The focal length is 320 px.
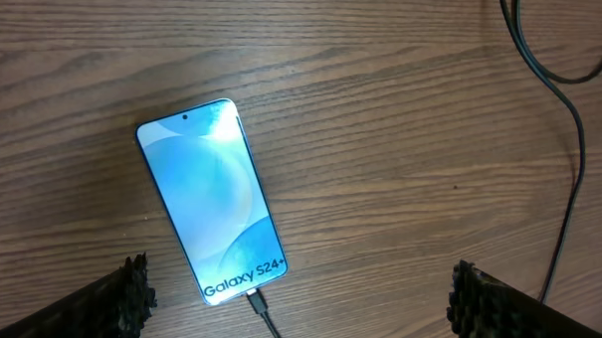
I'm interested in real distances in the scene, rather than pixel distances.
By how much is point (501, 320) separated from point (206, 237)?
221mm

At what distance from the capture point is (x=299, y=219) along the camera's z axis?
28.6 centimetres

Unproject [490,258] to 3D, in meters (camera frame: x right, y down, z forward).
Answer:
(0.214, 0.102, 0.362)

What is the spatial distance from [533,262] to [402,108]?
0.266 metres

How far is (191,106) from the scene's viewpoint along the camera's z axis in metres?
0.236

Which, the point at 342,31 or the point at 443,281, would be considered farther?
the point at 443,281

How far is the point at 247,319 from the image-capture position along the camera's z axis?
0.286 m

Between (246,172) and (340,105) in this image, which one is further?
(340,105)

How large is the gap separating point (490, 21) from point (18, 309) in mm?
467

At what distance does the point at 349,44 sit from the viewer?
10.80 inches

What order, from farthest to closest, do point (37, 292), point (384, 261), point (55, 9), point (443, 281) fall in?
1. point (443, 281)
2. point (384, 261)
3. point (37, 292)
4. point (55, 9)

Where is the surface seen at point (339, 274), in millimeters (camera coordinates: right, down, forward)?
(37, 101, 307)

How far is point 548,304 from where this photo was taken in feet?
1.329

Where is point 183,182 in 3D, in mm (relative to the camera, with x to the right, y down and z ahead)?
(-89, 10, 244)

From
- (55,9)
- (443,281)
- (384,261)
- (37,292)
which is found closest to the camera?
(55,9)

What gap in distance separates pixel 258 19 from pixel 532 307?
24.8 cm

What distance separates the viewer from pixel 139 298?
95 millimetres

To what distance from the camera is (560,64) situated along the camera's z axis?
1.136ft

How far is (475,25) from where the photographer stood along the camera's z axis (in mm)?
308

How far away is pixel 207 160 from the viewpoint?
0.246 metres

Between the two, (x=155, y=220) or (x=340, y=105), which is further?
(x=340, y=105)

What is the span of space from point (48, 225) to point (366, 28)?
290 mm

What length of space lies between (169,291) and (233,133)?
0.456 feet
